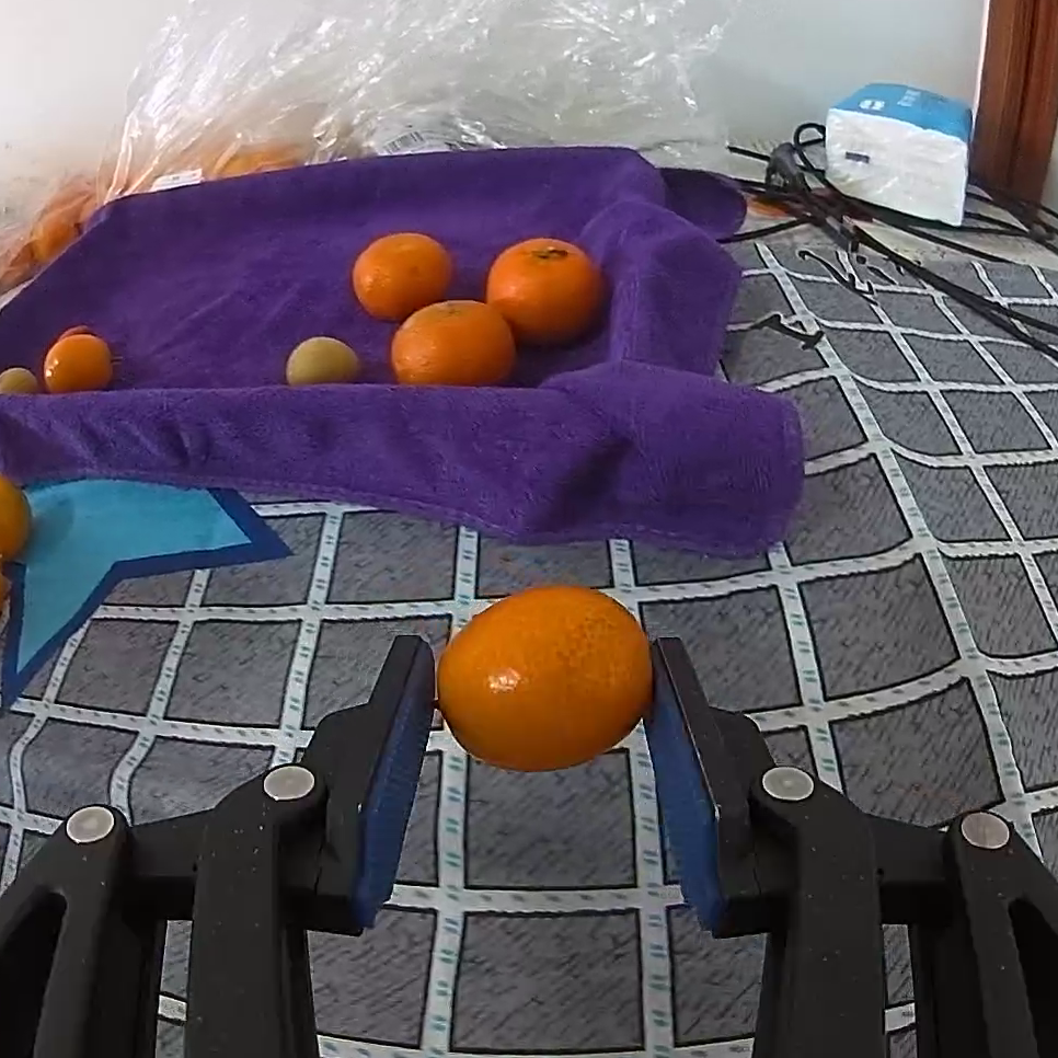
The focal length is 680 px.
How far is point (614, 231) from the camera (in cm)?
25.8
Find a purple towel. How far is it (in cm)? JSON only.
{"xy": [619, 433], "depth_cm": 17.0}
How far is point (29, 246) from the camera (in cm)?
38.3
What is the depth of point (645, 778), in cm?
14.1
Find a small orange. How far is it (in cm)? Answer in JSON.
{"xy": [405, 269], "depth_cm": 25.4}
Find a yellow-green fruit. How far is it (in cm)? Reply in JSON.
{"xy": [320, 358], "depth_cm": 22.5}
